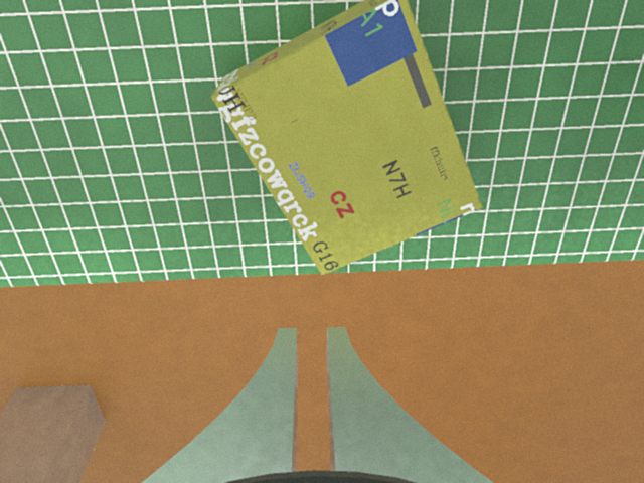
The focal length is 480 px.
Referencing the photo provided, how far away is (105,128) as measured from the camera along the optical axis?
0.807ft

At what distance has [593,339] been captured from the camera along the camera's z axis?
1.51 metres

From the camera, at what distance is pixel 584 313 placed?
1455mm

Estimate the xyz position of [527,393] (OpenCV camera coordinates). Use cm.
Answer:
(70.2, 52.0, 164.2)

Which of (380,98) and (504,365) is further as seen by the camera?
(504,365)

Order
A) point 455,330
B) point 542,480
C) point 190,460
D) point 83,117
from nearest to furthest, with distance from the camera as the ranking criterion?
point 190,460 → point 83,117 → point 455,330 → point 542,480

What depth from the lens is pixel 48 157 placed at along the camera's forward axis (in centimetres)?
25.4

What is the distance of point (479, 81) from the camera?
0.24 m

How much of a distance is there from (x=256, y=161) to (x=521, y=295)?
135.5cm

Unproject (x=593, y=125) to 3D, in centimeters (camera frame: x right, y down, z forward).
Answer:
(14.2, -6.1, 25.2)

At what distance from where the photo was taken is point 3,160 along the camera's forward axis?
25.4 cm

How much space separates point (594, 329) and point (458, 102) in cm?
150.8

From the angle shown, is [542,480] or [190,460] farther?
[542,480]

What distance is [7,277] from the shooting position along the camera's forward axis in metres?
0.29

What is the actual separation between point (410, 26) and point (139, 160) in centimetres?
15.3

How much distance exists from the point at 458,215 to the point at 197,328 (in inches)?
51.83

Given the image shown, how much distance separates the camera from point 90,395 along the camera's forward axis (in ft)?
5.10

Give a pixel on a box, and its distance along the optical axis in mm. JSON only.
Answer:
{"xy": [351, 134], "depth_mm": 215}
